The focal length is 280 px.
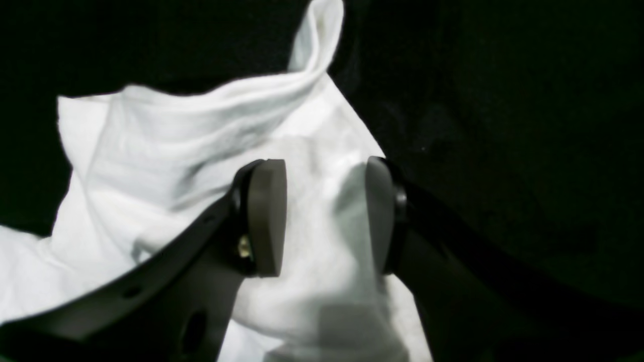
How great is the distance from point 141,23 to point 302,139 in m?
0.083

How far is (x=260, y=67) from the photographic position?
0.361 ft

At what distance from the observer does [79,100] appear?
11.6 centimetres

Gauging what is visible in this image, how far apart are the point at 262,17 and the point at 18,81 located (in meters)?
0.113

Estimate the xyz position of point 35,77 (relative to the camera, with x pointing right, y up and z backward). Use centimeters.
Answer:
(-12.5, 4.5, -11.8)

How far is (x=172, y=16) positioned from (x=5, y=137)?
0.097 meters

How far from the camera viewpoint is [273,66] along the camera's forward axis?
109 millimetres

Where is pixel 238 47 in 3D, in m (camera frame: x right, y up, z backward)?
(-0.034, 0.054, -0.111)

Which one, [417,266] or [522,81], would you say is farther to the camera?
[522,81]

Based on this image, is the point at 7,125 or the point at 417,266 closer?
the point at 417,266

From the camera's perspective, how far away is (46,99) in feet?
0.390

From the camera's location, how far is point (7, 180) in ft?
0.412

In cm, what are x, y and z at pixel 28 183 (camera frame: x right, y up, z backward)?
(-13.5, -0.1, -12.5)

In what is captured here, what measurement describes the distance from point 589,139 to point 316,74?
4.40 inches

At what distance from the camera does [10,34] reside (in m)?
0.116

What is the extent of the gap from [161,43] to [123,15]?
2.0 centimetres

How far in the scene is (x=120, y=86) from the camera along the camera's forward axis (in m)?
0.116

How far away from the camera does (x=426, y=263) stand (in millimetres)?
72

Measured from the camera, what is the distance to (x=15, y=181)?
12.5 cm

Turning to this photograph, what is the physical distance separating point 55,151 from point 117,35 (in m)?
0.059

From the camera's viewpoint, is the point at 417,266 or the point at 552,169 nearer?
the point at 417,266
